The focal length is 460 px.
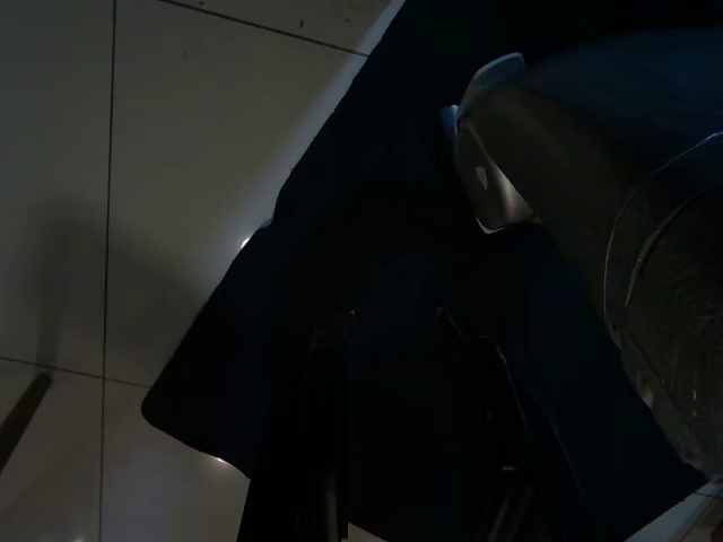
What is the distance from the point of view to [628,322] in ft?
0.402

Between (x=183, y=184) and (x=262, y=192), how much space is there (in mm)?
98

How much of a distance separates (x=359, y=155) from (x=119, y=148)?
28.7 centimetres

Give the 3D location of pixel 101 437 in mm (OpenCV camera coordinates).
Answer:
(-462, 290, 783)

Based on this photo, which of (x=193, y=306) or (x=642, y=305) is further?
(x=193, y=306)

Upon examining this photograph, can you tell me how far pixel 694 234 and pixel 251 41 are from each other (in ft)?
1.652

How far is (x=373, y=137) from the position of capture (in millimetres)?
532

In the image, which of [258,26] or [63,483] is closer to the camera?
[258,26]

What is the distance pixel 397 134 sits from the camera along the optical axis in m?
0.532

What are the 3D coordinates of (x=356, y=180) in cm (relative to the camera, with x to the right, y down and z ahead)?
(-1.5, -10.7, 55.1)

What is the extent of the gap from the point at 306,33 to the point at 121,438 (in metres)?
0.713

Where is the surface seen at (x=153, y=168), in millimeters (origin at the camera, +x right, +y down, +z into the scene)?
(-262, -121, 553)

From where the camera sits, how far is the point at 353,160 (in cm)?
54.2

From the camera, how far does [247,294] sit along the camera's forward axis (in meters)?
0.623

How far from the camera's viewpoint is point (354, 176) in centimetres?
54.9

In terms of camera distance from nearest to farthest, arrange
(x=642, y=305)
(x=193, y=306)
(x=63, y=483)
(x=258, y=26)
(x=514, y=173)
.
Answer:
(x=642, y=305)
(x=514, y=173)
(x=258, y=26)
(x=193, y=306)
(x=63, y=483)

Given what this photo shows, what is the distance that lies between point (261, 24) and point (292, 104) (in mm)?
86

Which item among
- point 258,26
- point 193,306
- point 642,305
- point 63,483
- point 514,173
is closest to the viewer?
point 642,305

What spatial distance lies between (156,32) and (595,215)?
0.524 meters

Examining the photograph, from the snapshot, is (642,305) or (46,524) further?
(46,524)

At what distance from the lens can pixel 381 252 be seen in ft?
1.935

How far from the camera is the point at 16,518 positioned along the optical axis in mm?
854

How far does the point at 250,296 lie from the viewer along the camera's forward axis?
624mm
